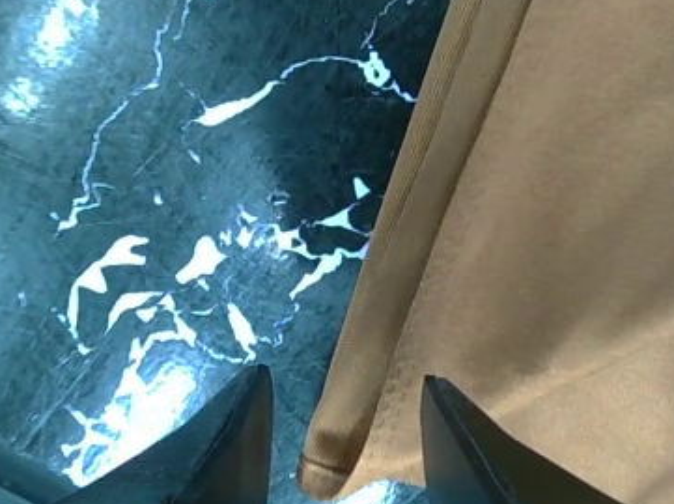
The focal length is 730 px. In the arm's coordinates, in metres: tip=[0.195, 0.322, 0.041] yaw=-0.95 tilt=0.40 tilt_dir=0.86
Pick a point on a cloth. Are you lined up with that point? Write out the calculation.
Cloth: pixel (658, 230)
Where the gripper would land: (350, 333)
Offset right in the image ~ 0.066 m
Offset up in the image ~ 0.027 m
Image right, in the arm's axes = (cos(yaw), sin(yaw)) = (cos(-0.95), sin(-0.95)) = (0.582, -0.813)
Image up, in the arm's axes = (-sin(yaw), cos(yaw)) = (0.813, 0.582)
Move = offset right * image right + offset up * image up = 0.066 * (0.582, -0.813) + 0.027 * (0.813, 0.582) = (0.060, -0.038) m
New position = tip + move = (0.195, 0.322) + (0.060, -0.038) = (0.255, 0.284) m
Length of the move = sqrt(0.060**2 + (-0.038)**2) = 0.071 m
Lined up (within 0.02 m)? 0.071 >= 0.02, so no
